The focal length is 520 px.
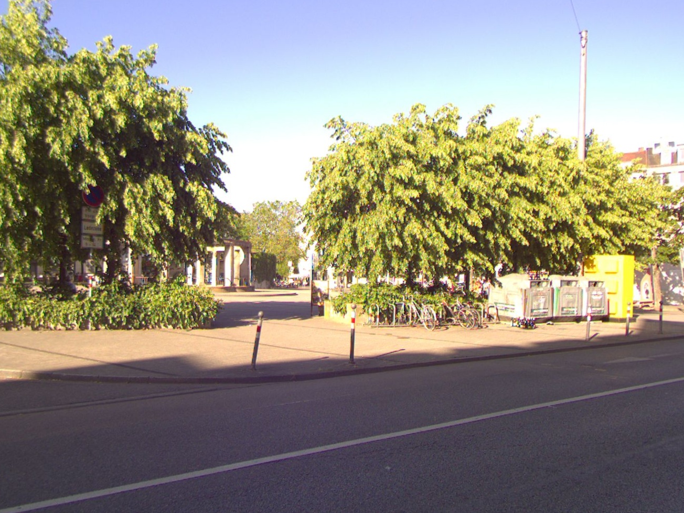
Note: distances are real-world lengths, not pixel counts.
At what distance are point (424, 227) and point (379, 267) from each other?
186 cm

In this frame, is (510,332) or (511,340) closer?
(511,340)

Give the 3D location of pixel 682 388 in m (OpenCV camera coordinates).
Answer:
(4.62, 1.75, 7.64)

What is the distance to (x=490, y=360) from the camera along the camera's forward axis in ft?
34.1

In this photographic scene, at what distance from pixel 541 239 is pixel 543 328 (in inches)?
169

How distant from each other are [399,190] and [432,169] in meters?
2.11

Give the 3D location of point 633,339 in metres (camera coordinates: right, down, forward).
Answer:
(7.73, 2.15, 14.80)

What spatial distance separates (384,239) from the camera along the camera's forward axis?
1571 cm

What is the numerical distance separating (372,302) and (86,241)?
8.42 meters

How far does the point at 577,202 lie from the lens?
20.8m

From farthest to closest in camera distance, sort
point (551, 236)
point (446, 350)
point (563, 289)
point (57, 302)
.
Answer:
point (551, 236), point (563, 289), point (57, 302), point (446, 350)

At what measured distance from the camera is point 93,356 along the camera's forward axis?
8.83 meters

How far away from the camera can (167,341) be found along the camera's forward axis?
10.9 m

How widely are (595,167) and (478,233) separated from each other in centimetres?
687

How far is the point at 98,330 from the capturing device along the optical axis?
481 inches

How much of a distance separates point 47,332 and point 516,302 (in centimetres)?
1406

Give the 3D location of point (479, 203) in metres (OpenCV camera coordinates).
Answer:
(4.37, -1.64, 17.31)

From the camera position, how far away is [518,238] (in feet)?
59.7

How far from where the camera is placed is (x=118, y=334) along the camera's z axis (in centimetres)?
1153

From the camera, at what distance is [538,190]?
19810 mm

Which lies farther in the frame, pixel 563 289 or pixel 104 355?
pixel 563 289

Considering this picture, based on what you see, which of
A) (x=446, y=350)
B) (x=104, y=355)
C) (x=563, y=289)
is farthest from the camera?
(x=563, y=289)

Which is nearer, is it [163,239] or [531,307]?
[163,239]
